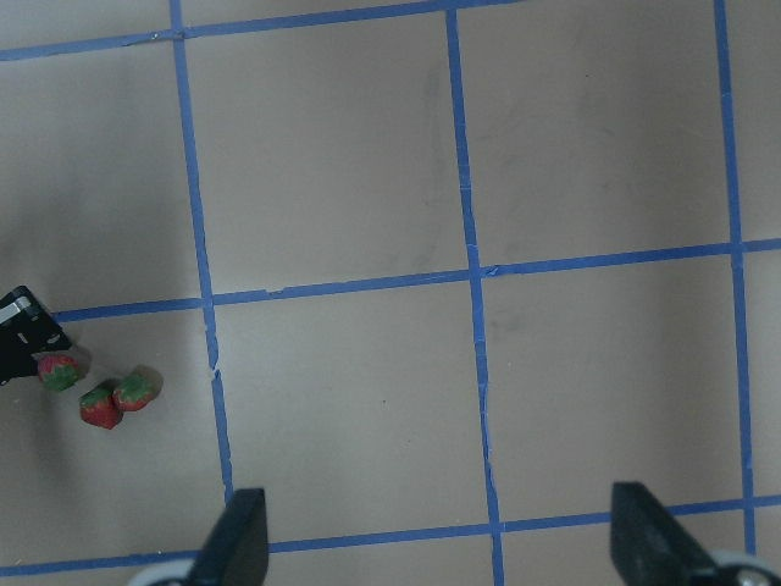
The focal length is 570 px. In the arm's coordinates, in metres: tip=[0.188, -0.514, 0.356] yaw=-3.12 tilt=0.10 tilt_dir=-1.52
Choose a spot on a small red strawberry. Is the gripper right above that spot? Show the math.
Small red strawberry: at (99, 409)
Spot straight below the gripper: (411, 356)
Offset right in the image ~ -0.275 m
Offset up in the image ~ -0.040 m
Image right, in the arm's axes = (cos(yaw), sin(yaw)) = (cos(-3.12), sin(-3.12)) = (-1.000, -0.022)
Image up, in the arm's axes = (-sin(yaw), cos(yaw)) = (0.022, -1.000)
Move = offset right * image right + offset up * image up = -0.275 * (-1.000, -0.022) + (-0.040) * (0.022, -1.000) = (0.274, 0.046) m
Goal = tip + move = (0.188, -0.514) + (0.274, 0.046) = (0.462, -0.468) m
Length of the move = sqrt(0.274**2 + 0.046**2) = 0.278 m
Lined up (within 0.02 m)? 0.278 >= 0.02, so no
